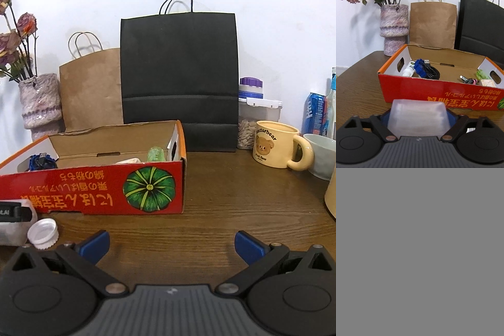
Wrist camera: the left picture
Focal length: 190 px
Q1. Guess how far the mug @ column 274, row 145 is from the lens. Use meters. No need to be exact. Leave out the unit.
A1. 0.32

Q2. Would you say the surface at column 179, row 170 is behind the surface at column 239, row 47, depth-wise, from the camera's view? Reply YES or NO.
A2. NO.

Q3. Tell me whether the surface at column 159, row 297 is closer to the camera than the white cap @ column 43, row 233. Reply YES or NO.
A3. YES.

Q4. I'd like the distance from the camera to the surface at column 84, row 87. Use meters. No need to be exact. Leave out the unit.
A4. 0.45

